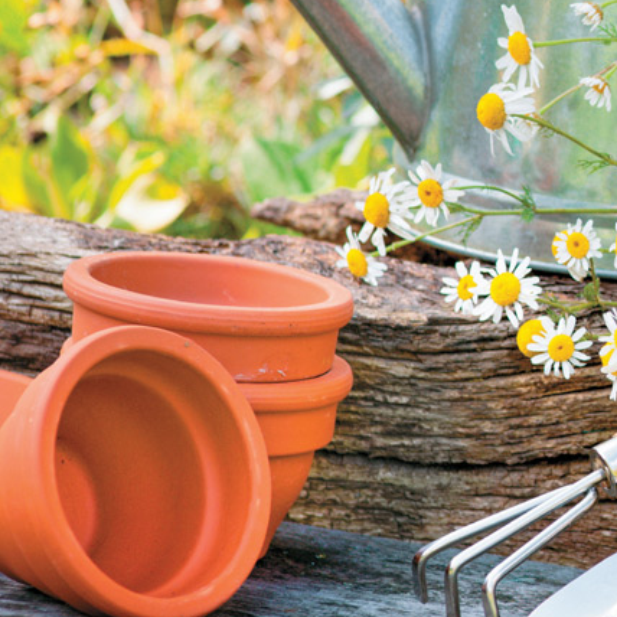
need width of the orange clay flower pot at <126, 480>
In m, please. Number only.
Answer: 0.116
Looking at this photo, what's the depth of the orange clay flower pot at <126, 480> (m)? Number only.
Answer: 0.921
